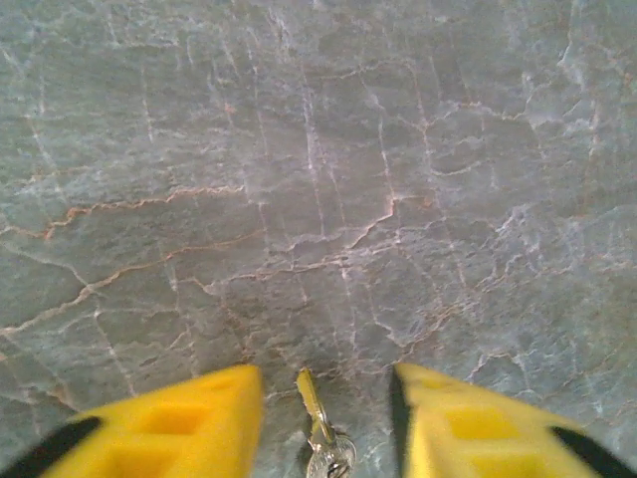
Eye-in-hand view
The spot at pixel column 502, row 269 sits 12 cm from the camera.
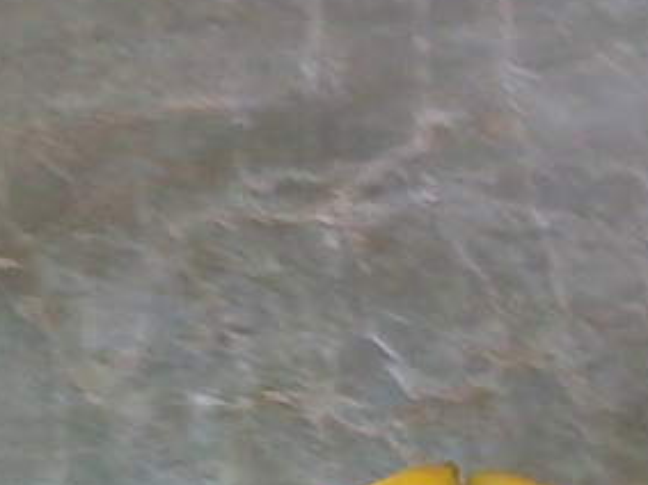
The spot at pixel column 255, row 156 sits 16 cm from the camera.
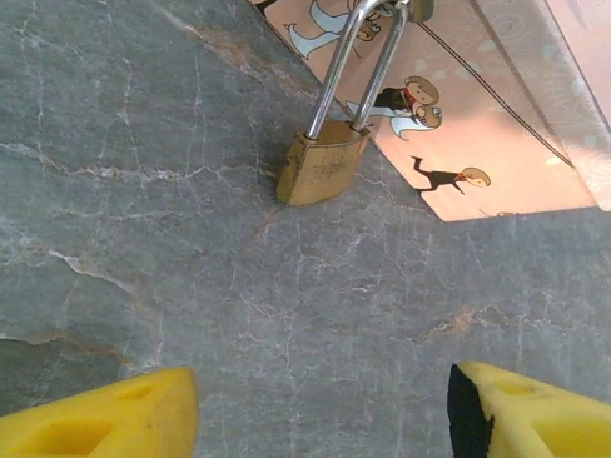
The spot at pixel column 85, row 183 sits 13 cm from the camera.
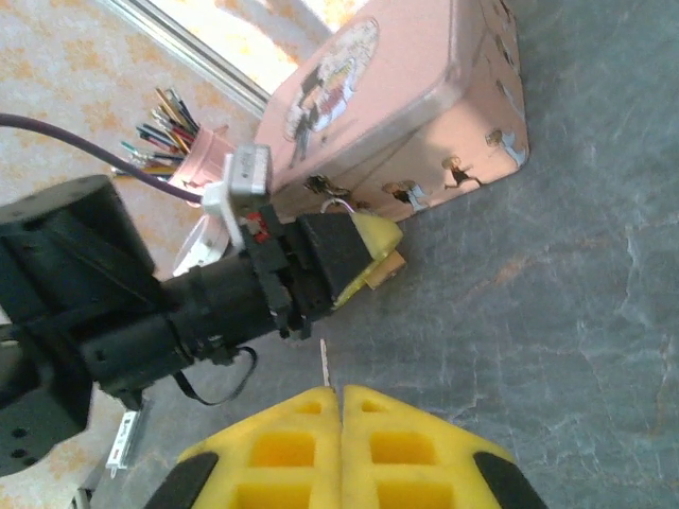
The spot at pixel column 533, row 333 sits 21 cm from the camera.
